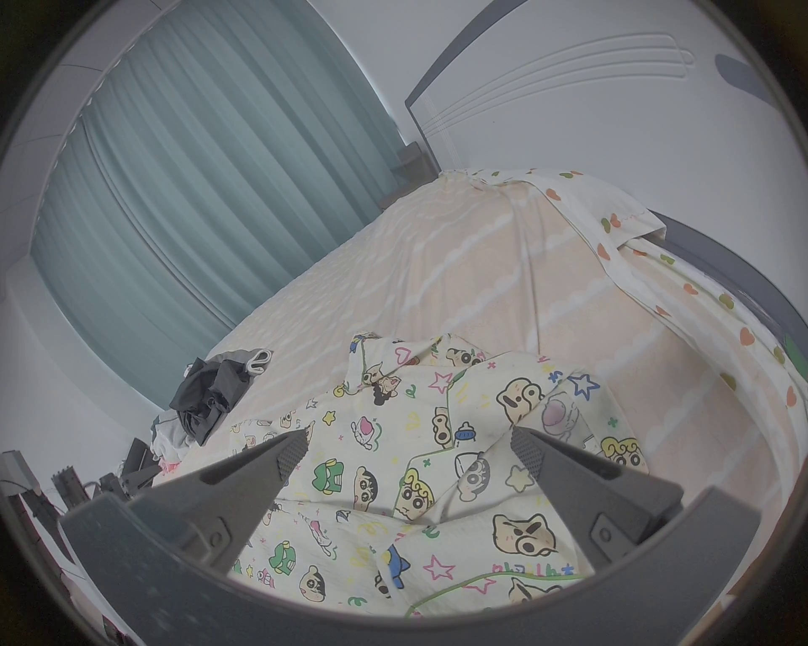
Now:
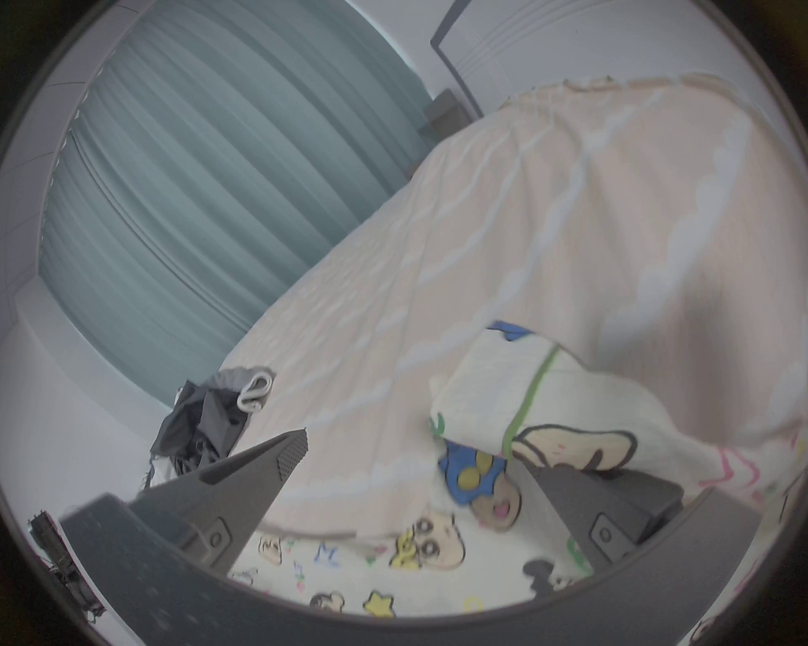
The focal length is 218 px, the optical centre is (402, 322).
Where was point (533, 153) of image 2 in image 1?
[407, 243]
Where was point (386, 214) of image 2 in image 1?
[355, 245]
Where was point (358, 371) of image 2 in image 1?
[328, 339]
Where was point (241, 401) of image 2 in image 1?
[250, 366]
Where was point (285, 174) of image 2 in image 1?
[278, 197]
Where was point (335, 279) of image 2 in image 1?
[316, 291]
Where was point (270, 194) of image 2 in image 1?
[264, 213]
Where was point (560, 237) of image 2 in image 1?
[399, 284]
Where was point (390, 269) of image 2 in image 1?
[350, 289]
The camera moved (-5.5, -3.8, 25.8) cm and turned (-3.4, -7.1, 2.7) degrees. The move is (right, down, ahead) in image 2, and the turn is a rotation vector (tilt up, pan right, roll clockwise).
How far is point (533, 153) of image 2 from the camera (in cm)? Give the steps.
In image 1: (407, 243)
Lens distortion: too large to triangulate
Depth by eye ≈ 13.2 cm
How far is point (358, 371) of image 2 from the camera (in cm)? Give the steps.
In image 1: (328, 339)
Lens distortion: small
Without the rotation = (328, 339) rotated by (3.4, 7.1, -2.7) degrees = (358, 328)
Disparity in y = 328 − 371 = -43 px
Pixels from centre = 328 − 322 = 6 px
Depth = (focal length × move down − pixels from centre × move ahead) ÷ disparity = (218 × (-3.8) − 6 × 25.8) ÷ (-43) = (-828.4 − 154.8) ÷ (-43) = -983.2 ÷ (-43) = 22.9 cm
